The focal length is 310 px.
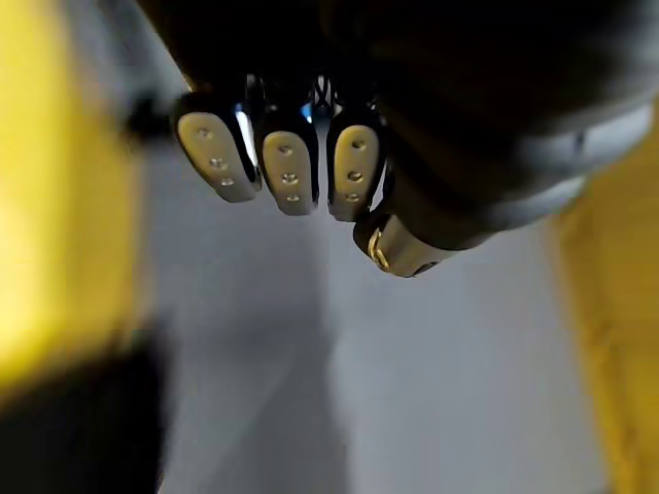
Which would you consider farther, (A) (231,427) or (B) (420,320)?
(B) (420,320)

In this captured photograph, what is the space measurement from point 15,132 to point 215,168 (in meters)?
0.188

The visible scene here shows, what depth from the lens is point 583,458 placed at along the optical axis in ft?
2.855

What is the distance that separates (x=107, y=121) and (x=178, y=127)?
27.8cm

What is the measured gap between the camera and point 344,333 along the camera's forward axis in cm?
72.4

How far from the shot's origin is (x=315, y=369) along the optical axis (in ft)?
2.247

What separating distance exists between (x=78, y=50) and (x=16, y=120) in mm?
106

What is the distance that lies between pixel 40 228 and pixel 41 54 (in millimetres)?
126

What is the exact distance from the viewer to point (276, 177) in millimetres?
97

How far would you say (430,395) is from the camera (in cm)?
76.0

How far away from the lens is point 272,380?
0.649m

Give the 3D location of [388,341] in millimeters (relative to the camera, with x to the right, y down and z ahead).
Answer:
(119, 215, 757)

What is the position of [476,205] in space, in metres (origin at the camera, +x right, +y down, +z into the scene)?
(0.030, -0.010, 0.068)

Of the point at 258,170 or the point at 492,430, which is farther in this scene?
the point at 492,430

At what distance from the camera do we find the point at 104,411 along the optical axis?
134 millimetres

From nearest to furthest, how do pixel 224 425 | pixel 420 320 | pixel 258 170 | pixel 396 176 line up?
pixel 396 176 < pixel 258 170 < pixel 224 425 < pixel 420 320

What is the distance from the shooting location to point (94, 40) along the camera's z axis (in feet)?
0.894

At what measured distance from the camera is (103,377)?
0.143m

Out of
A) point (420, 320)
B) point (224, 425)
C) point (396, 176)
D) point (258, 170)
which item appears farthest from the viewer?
point (420, 320)

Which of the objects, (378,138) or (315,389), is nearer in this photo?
(378,138)

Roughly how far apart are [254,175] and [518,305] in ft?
3.217

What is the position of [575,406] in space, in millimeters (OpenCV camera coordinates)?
(681, 445, 898)
